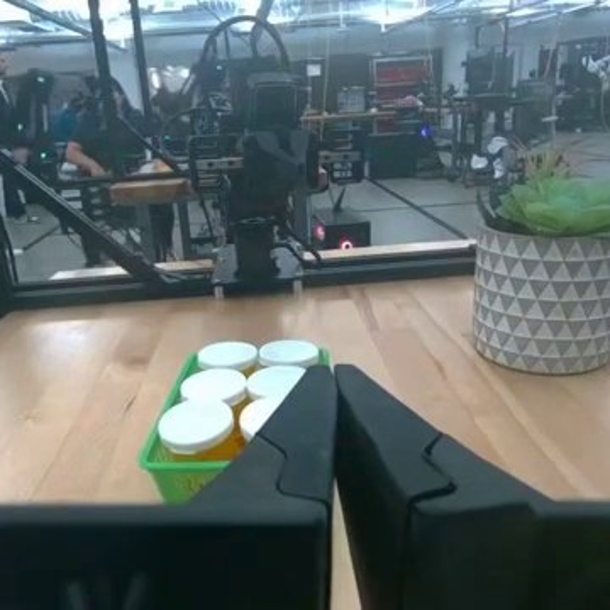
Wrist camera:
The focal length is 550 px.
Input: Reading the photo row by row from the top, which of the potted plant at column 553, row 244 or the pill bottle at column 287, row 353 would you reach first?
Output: the potted plant
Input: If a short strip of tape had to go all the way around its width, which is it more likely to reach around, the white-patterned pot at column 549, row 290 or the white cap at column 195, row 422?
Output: the white cap
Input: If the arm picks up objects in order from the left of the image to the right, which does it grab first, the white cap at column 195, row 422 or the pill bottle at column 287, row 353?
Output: the white cap
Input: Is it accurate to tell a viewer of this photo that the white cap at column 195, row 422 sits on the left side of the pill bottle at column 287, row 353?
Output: yes
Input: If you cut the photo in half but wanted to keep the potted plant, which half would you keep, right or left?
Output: right
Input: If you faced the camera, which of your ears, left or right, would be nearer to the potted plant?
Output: left
